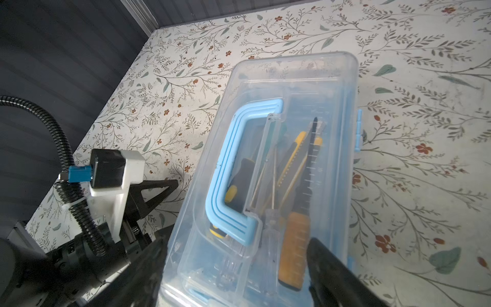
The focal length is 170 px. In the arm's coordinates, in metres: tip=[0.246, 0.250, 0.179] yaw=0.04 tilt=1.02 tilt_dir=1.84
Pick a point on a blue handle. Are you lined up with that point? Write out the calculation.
Blue handle: at (237, 225)
Spot straight below the gripper: (278, 250)
Error right in the picture ≈ -0.015 m
Error up in the picture ≈ 0.017 m
Picture right, in the arm's axes = (cos(yaw), sin(yaw)) = (cos(0.04), sin(0.04)) = (0.999, 0.040)
Picture up, in the arm's axes = (-sin(yaw), cos(yaw)) = (-0.040, 0.999)
Move = error right * picture right + error up * picture up = -0.015 * (0.999, 0.040) + 0.017 * (-0.040, 0.999) = (-0.016, 0.016) m
Goal = tip + move = (0.246, 0.250) + (-0.016, 0.016) = (0.230, 0.266) m
Length of the move = sqrt((-0.016)^2 + 0.016^2) = 0.023 m
Lined up (within 0.02 m)? 0.023 >= 0.02, so no
